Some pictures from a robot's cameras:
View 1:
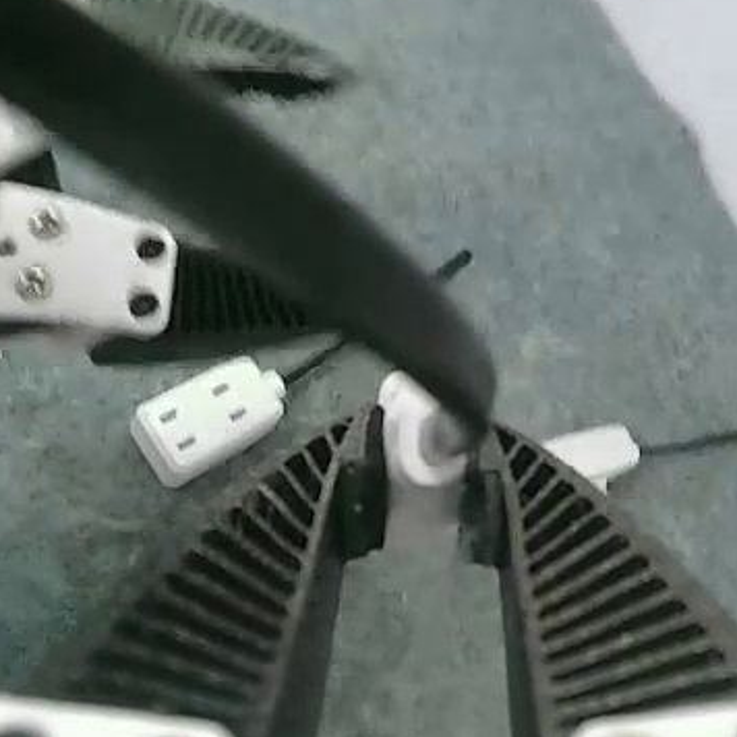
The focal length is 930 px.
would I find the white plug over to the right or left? left
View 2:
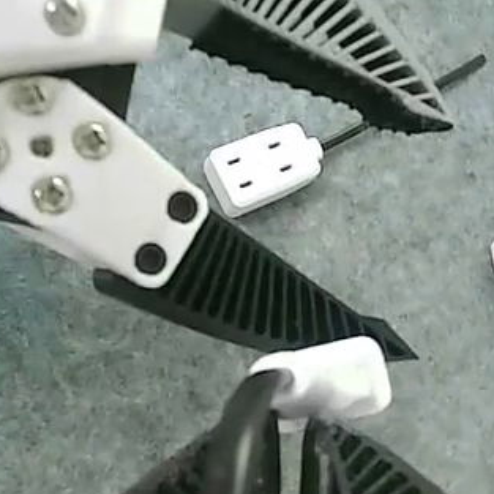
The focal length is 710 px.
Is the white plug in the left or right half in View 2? right
